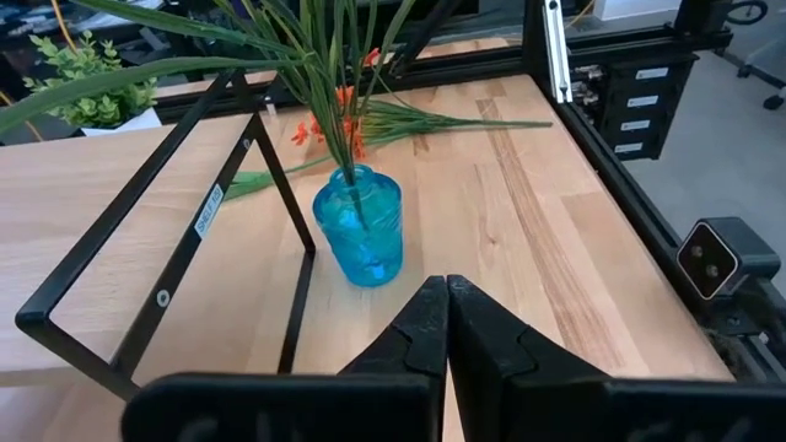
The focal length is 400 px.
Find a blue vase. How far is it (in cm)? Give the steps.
Position in the image: (364, 233)
Endpoints: (321, 227), (401, 224)
Size in the image = √((401 − 321)² + (227 − 224)²) = 80 px
Physical size ≈ 6.3 cm
Distance from the camera = focal length × physical size ÷ size in the image = 400 × 6.3 ÷ 80 = 31.5 cm
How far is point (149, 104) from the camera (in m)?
0.535
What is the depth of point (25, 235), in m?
0.214
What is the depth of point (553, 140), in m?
0.482
